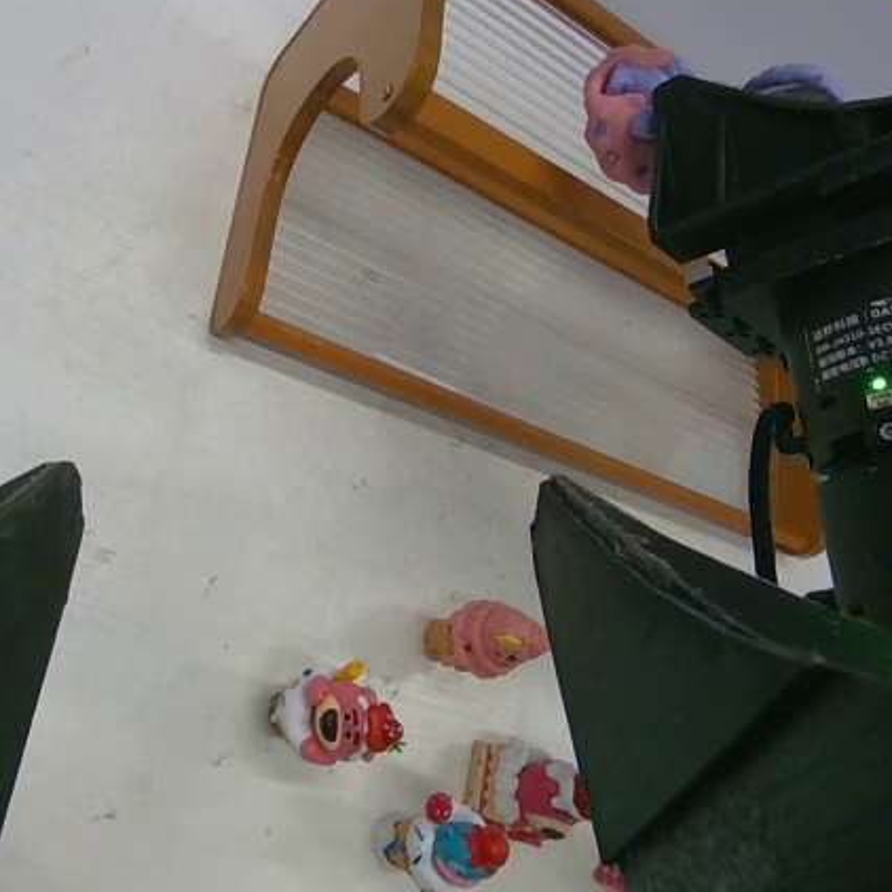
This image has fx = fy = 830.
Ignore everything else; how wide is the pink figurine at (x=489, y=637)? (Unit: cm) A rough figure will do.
The pink figurine at (x=489, y=637): about 4 cm.
